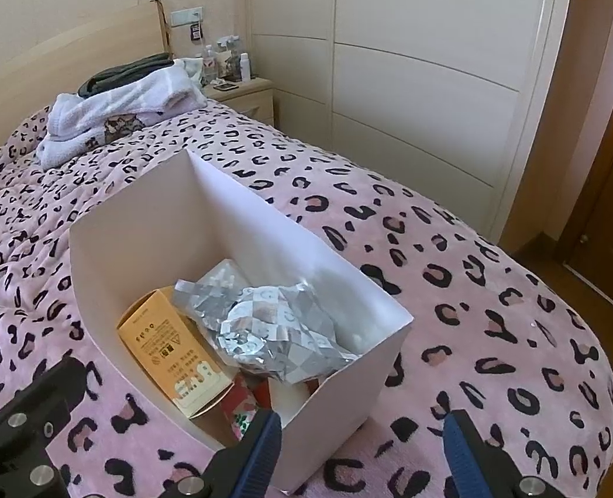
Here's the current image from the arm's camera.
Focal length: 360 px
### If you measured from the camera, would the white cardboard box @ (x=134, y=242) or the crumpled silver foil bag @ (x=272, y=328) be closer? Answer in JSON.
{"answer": "crumpled silver foil bag"}

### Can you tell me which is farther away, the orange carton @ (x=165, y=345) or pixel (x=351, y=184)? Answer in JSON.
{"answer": "pixel (x=351, y=184)"}

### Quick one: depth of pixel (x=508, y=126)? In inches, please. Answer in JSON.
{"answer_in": 31.5}

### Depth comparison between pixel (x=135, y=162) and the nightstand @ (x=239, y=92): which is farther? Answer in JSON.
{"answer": "nightstand @ (x=239, y=92)"}

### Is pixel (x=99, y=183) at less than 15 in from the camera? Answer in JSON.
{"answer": false}

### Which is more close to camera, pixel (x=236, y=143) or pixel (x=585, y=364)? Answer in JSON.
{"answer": "pixel (x=585, y=364)"}

